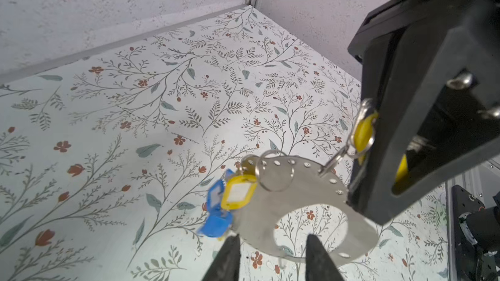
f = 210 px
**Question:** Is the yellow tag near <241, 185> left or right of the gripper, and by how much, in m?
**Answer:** 0.020 meters to the left

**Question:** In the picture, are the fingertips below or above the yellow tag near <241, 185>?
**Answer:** below

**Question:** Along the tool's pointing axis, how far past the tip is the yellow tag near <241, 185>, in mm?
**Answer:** 49 millimeters

